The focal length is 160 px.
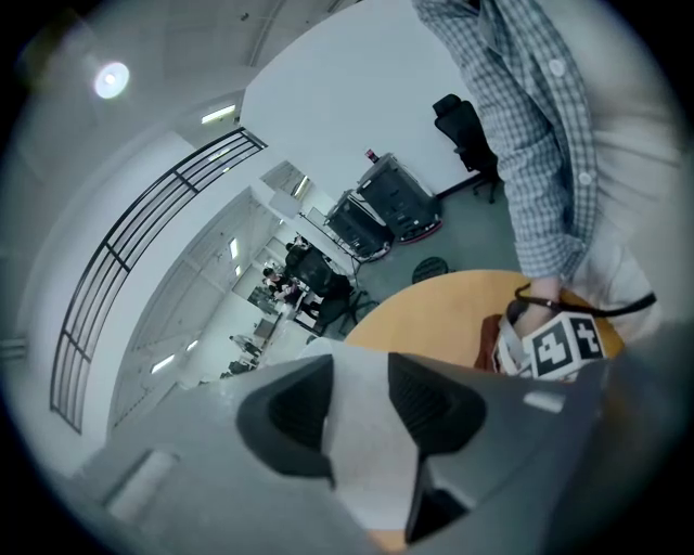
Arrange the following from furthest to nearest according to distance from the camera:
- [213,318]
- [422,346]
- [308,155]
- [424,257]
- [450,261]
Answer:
1. [213,318]
2. [308,155]
3. [424,257]
4. [450,261]
5. [422,346]

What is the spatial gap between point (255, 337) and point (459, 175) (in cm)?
591.9

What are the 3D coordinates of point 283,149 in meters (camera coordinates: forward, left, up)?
(2.184, 1.158, 2.105)

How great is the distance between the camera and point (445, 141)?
143.6cm

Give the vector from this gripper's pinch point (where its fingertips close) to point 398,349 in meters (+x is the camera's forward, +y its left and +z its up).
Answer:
(0.369, -0.134, -0.181)

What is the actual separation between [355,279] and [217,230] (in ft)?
8.194

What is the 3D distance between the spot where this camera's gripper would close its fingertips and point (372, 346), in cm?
51.6

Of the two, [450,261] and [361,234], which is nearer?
[450,261]

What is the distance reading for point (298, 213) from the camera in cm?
206.3

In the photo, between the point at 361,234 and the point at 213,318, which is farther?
the point at 213,318

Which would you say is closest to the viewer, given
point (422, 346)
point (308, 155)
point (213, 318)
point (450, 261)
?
point (422, 346)

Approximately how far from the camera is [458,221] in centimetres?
158.8

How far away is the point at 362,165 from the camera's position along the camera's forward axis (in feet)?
6.706

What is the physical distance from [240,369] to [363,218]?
5.317 m

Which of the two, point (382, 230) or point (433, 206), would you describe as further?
point (382, 230)

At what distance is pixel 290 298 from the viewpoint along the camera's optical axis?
2631mm

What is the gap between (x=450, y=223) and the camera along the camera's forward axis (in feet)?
5.463

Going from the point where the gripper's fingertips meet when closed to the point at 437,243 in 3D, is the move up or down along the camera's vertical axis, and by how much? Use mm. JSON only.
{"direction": "up", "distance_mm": 409}

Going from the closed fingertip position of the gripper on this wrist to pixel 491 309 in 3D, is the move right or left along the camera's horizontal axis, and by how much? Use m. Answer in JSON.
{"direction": "right", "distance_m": 0.333}

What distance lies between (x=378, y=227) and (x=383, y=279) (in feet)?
2.806

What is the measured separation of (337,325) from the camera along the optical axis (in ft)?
7.174

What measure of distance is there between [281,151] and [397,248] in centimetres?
252.3

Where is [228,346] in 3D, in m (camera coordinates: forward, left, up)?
(3.847, 3.643, -2.067)

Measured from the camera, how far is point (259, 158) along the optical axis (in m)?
2.153

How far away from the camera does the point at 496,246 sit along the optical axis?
1085mm

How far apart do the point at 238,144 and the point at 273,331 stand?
4.795 meters

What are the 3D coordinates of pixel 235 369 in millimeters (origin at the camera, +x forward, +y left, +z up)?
(3828, 3484, -2782)
